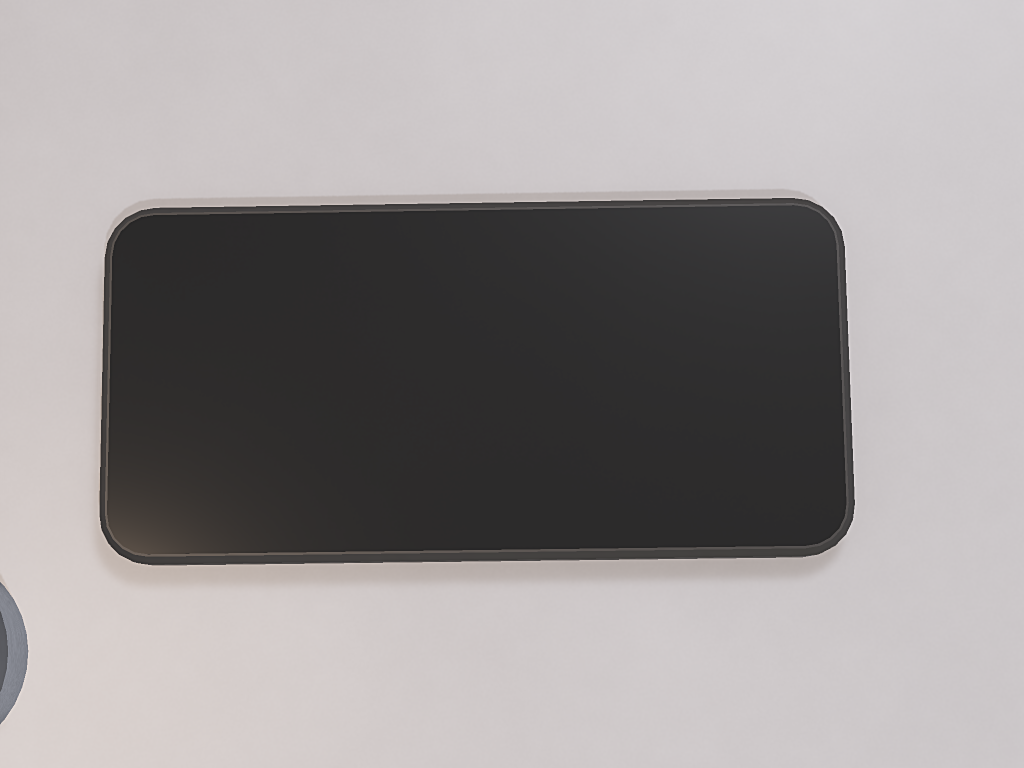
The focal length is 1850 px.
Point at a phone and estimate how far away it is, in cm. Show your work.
Pixel: (476, 382)
Opposite edges: (102, 386), (849, 377)
Span in pixels = √((849 − 102)² + (386 − 377)²) = 747 px
True span ≈ 15.5 cm
Depth = focal length × true span / span in pixels = 1850 × 15.5 / 747 = 38.4 cm
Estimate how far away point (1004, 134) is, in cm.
39.8
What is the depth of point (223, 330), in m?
0.39
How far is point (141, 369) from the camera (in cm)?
38.5
